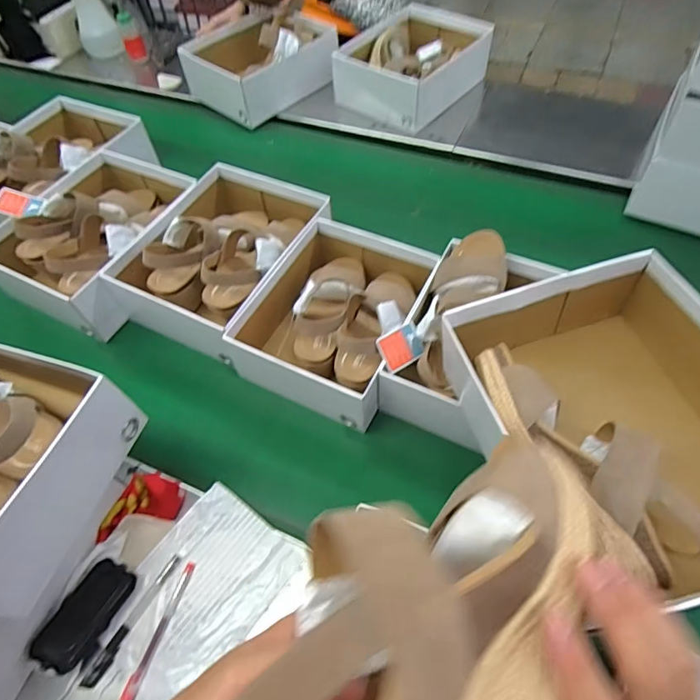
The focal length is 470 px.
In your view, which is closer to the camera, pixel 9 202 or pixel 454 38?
pixel 9 202

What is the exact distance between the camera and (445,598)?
0.19 meters

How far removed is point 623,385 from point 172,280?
2.087 ft

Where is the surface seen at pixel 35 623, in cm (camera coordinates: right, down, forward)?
(-32.6, 28.4, 48.2)

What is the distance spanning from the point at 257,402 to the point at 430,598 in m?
0.53

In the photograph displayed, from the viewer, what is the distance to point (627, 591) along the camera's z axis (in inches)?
8.75

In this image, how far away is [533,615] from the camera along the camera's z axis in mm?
214

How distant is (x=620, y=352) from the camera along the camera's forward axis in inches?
21.80

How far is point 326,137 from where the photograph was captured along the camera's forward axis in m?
1.07

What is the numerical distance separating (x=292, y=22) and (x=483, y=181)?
62.3 centimetres

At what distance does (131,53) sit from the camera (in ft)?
4.16

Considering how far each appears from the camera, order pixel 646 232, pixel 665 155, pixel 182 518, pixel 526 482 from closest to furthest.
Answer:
pixel 526 482, pixel 182 518, pixel 665 155, pixel 646 232

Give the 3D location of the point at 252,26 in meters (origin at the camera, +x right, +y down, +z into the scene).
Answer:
(-0.250, -0.833, 1.201)

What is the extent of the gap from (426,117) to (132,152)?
60.9 centimetres

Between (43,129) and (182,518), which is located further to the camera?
(43,129)

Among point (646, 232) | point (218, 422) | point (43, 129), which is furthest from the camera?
point (43, 129)

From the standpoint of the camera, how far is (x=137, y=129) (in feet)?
3.03

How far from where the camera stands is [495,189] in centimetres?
93.2

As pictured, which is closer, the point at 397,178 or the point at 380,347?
the point at 380,347

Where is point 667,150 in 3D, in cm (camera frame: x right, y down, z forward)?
(51.0, -32.1, 75.2)

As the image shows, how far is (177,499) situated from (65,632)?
0.551ft

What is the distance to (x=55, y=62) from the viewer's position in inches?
52.90
